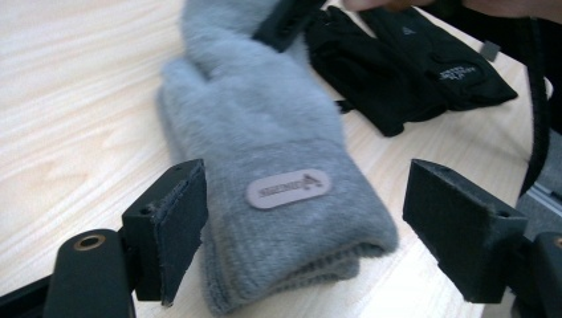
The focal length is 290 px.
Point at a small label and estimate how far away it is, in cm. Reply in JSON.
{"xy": [277, 190], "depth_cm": 13.8}
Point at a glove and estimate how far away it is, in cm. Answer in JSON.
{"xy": [298, 217], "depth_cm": 13.0}
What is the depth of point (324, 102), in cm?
17.5
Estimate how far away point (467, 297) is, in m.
0.07
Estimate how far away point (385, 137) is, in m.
0.25
